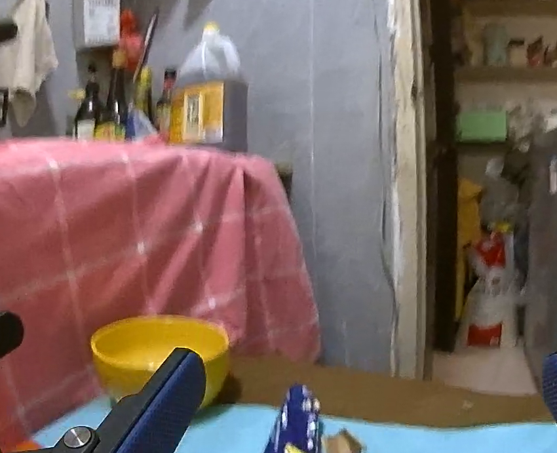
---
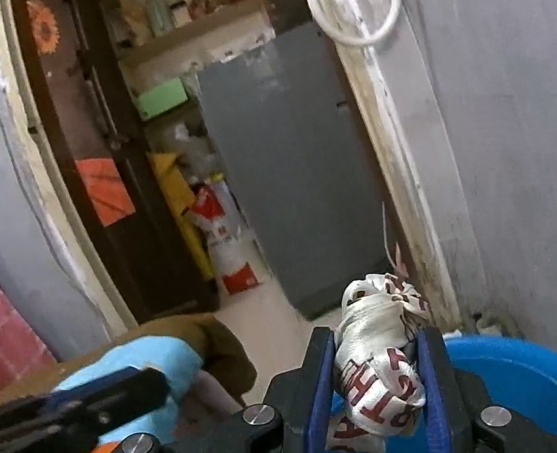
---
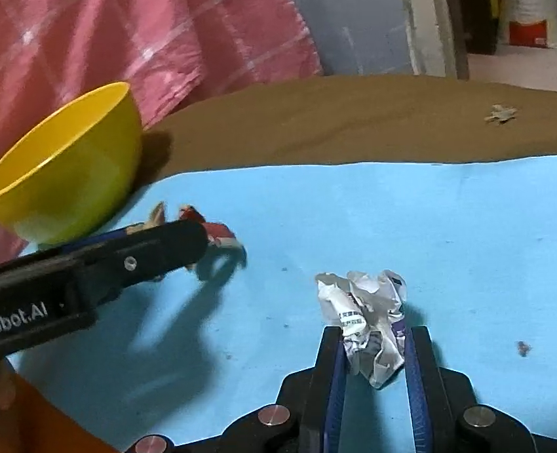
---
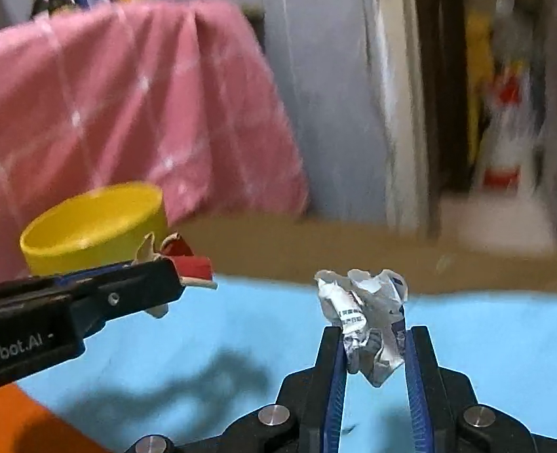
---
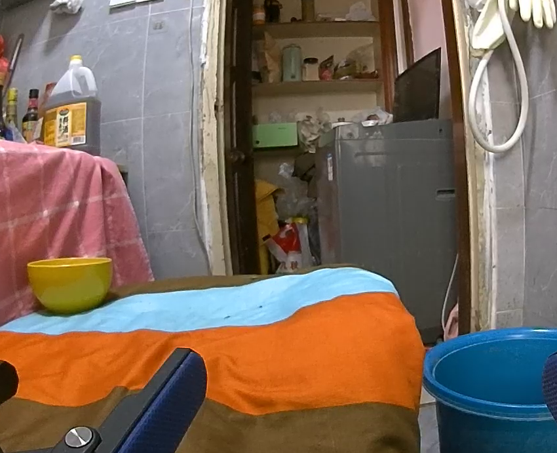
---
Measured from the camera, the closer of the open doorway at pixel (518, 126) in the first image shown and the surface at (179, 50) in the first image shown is the surface at (179, 50) in the first image shown.
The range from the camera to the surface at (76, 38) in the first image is 862 mm.
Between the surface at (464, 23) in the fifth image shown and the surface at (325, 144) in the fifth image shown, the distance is 731 mm.
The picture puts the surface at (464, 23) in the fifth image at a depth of 963 mm.
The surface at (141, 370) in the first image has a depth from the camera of 305 mm.
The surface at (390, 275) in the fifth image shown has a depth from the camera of 1400 mm.
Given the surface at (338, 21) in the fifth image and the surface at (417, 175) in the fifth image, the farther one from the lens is the surface at (338, 21) in the fifth image.
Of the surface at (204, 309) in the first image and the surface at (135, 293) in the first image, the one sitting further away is the surface at (204, 309) in the first image.
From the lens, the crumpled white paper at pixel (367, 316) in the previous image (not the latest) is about 123 mm away.
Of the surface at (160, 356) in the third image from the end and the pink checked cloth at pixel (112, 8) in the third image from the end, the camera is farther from the pink checked cloth at pixel (112, 8) in the third image from the end.
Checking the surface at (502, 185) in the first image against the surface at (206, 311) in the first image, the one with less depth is the surface at (206, 311) in the first image.
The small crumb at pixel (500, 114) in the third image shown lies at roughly 155 mm from the camera.
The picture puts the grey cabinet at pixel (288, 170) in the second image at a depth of 1184 mm.
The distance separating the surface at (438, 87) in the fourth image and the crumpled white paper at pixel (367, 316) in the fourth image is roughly 1389 mm.
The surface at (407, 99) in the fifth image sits 1671 mm from the camera.
